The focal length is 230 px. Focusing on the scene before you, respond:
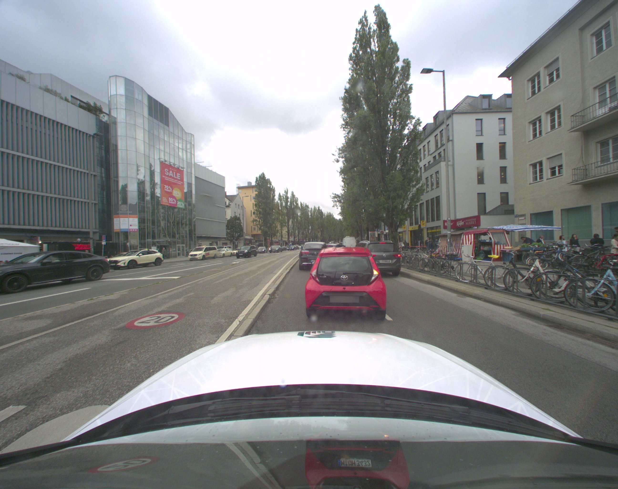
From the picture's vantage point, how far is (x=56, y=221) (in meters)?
28.9

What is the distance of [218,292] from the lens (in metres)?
7.02

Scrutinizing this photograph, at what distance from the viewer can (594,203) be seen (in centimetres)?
1666

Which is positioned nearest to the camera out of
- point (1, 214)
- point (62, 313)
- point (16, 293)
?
point (62, 313)

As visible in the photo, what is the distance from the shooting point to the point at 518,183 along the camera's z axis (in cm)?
2271

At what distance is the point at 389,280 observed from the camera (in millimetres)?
9366

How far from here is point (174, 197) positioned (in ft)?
129

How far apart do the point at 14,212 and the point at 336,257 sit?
39.0 m

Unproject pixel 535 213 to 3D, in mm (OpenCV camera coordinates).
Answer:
(20491, -2664, 21298)

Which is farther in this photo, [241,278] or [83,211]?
[83,211]

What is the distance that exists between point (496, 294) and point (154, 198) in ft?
139

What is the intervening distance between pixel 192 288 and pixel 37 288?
7.62 m

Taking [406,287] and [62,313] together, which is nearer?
[62,313]

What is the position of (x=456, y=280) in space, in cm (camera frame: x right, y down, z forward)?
(516, 134, 831)

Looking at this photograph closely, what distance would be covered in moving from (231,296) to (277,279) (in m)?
2.89

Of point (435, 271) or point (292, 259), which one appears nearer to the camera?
point (435, 271)

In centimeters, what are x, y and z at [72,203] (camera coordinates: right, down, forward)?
(-3126, -508, 2996)

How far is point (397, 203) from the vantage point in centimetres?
2567

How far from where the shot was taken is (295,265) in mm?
16332

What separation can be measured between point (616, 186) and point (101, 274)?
1261 inches

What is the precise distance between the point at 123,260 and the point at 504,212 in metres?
40.4

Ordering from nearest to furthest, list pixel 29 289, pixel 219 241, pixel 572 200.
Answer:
pixel 29 289, pixel 572 200, pixel 219 241

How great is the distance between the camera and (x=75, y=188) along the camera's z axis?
3031cm
